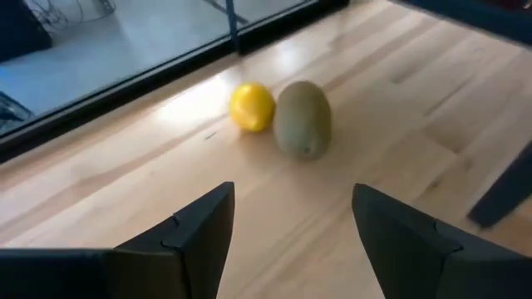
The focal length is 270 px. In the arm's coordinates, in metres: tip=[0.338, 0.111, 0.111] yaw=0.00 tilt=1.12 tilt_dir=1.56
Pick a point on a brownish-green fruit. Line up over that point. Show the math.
Brownish-green fruit: at (303, 118)
Spot straight below the gripper: (279, 282)
Error right in the image ≈ 0.018 m
Error up in the image ≈ 0.105 m
Image right, in the arm's axes = (cos(yaw), sin(yaw)) = (cos(0.00), sin(0.00)) = (1.000, 0.000)
Image up, in the arm's axes = (-sin(yaw), cos(yaw)) = (0.000, 1.000)
Move = error right * image right + error up * image up = 0.018 * (1.000, 0.000) + 0.105 * (0.000, 1.000) = (0.018, 0.105) m
Goal = tip + move = (0.338, 0.111) + (0.018, 0.105) = (0.356, 0.216) m
Distance to move = sqrt(0.018^2 + 0.105^2) = 0.107 m
Lined up to begin with (within 0.02 m)? 0.107 >= 0.02, so no
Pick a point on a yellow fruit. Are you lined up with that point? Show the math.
Yellow fruit: at (251, 106)
Spot straight below the gripper: (279, 282)
Error right in the image ≈ -0.024 m
Error up in the image ≈ 0.129 m
Image right, in the arm's axes = (cos(yaw), sin(yaw)) = (cos(0.00), sin(0.00)) = (1.000, 0.000)
Image up, in the arm's axes = (-sin(yaw), cos(yaw)) = (0.000, 1.000)
Move = error right * image right + error up * image up = -0.024 * (1.000, 0.000) + 0.129 * (0.000, 1.000) = (-0.024, 0.129) m
Goal = tip + move = (0.338, 0.111) + (-0.024, 0.129) = (0.314, 0.240) m
Distance to move = sqrt((-0.024)^2 + 0.129^2) = 0.131 m
Lined up (within 0.02 m)? 0.131 >= 0.02, so no
